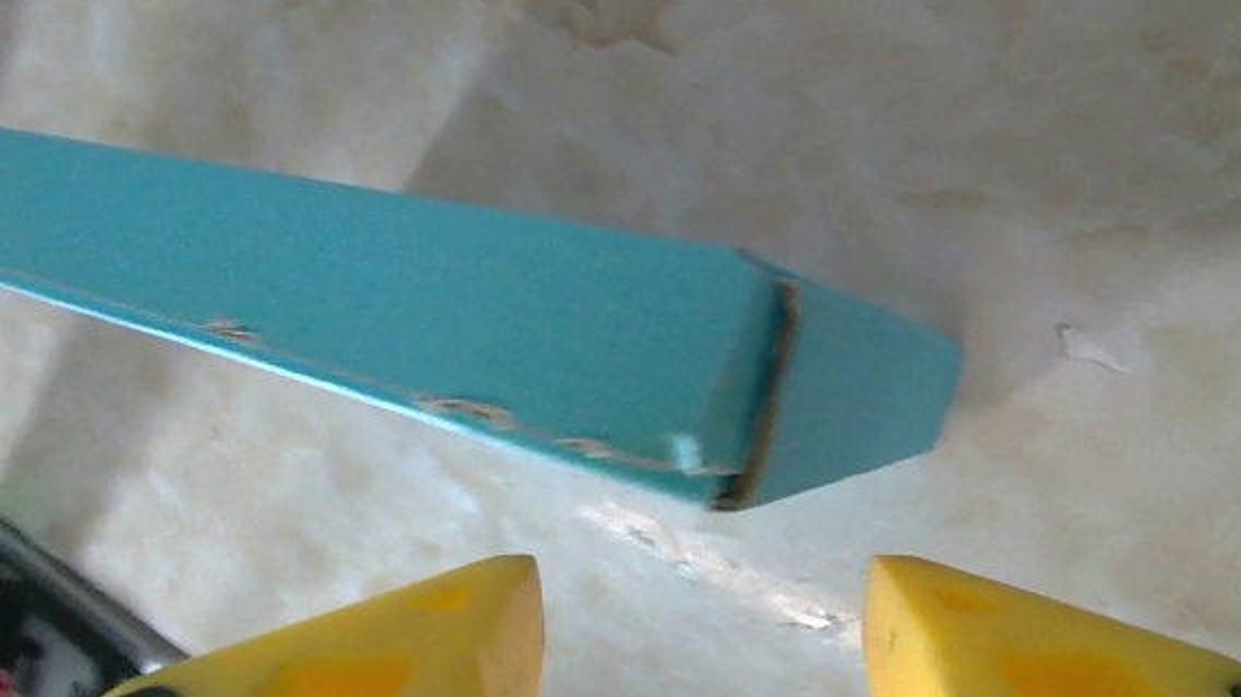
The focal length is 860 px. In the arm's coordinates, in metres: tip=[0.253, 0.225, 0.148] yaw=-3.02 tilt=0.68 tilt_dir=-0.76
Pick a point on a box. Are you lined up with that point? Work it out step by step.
Box: pixel (438, 298)
Where the gripper would land if lowered vertically: (944, 447)
Offset right in the picture ≈ -0.034 m
Offset up in the picture ≈ 0.032 m
Picture right, in the arm's axes = (cos(yaw), sin(yaw)) = (cos(-3.02), sin(-3.02)) = (-0.993, -0.121)
Picture up, in the arm's axes = (-sin(yaw), cos(yaw)) = (0.121, -0.993)
Move = offset right * picture right + offset up * picture up = -0.034 * (-0.993, -0.121) + 0.032 * (0.121, -0.993) = (0.038, -0.028) m
Goal = tip + move = (0.253, 0.225) + (0.038, -0.028) = (0.291, 0.197) m
Distance to move = sqrt(0.038^2 + (-0.028)^2) = 0.047 m
Lined up (within 0.02 m)? 0.047 >= 0.02, so no
